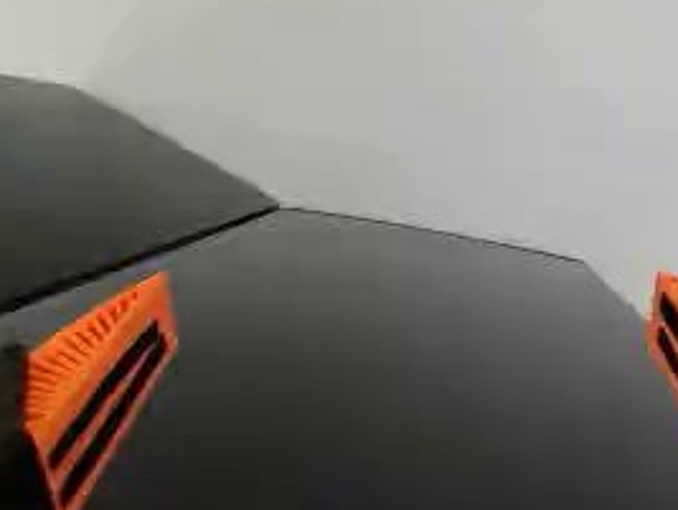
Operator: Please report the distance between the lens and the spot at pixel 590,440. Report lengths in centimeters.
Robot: The distance between the lens and the spot at pixel 590,440 is 30.8 centimeters.
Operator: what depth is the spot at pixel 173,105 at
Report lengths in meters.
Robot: The spot at pixel 173,105 is at a depth of 0.993 meters.
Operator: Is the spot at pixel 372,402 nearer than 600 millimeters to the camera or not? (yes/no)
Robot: yes
